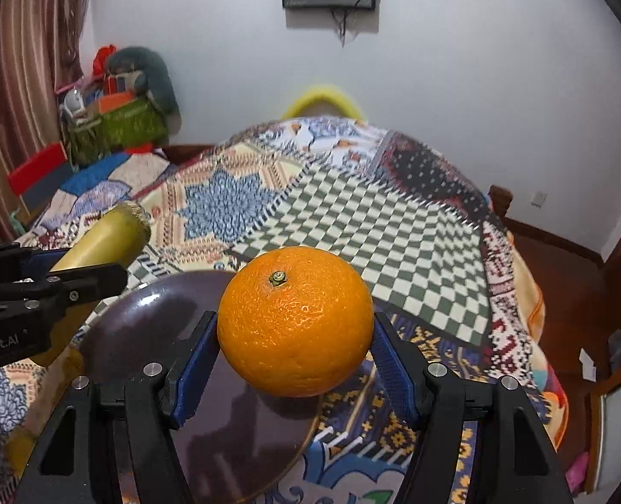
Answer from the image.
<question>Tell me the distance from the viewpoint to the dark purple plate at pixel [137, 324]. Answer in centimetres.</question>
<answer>It's roughly 18.1 centimetres from the lens.</answer>
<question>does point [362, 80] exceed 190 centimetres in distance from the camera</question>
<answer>no</answer>
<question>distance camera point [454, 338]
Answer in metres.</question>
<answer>The camera is 0.203 metres from point [454, 338].</answer>
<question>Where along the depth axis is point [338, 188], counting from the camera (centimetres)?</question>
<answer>That's 34.8 centimetres.</answer>
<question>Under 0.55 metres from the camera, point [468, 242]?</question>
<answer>yes</answer>
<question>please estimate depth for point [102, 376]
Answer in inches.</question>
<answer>About 5.4 inches.</answer>
